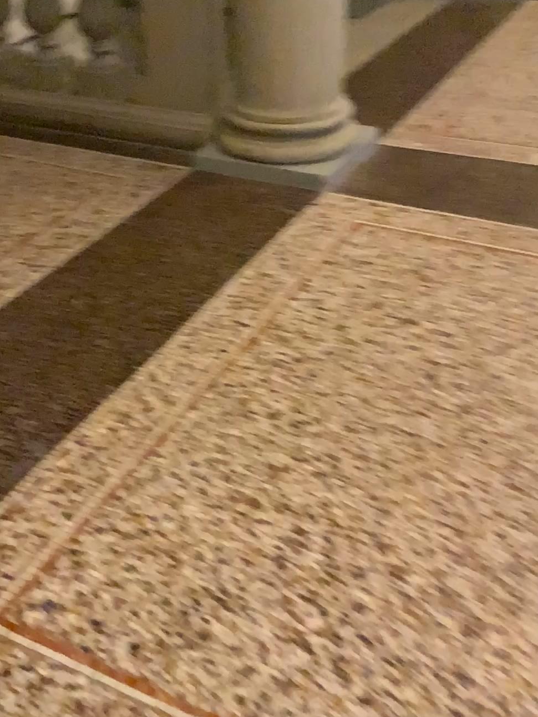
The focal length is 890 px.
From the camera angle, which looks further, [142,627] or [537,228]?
[537,228]

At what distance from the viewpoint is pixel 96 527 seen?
68.4 inches

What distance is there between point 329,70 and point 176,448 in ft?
5.34

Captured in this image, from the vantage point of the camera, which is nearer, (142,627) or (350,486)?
(142,627)

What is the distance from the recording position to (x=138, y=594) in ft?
5.26

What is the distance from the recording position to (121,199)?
3.09 metres

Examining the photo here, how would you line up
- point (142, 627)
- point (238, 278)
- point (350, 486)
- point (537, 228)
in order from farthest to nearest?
point (537, 228) → point (238, 278) → point (350, 486) → point (142, 627)

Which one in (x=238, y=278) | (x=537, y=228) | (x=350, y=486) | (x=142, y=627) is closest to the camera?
(x=142, y=627)

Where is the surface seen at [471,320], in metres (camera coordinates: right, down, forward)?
(0.53, -0.10, 2.38)

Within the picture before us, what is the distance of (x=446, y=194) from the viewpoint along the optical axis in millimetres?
3085

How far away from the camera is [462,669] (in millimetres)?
1480

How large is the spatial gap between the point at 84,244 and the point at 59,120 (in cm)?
114

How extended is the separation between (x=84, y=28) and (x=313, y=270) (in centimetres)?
162

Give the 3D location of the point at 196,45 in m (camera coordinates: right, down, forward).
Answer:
(-0.27, -1.16, 3.23)

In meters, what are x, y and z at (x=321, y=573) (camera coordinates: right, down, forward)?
(0.09, 0.39, 1.65)

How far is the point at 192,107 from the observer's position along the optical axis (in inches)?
133

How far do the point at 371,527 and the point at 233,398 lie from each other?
19.8 inches

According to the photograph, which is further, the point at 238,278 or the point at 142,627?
the point at 238,278

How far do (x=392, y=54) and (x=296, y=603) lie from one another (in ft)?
12.2

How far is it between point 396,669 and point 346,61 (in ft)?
11.5

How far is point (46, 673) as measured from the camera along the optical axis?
4.80 feet

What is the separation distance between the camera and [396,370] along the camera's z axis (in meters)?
2.19

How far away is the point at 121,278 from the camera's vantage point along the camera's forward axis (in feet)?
8.53
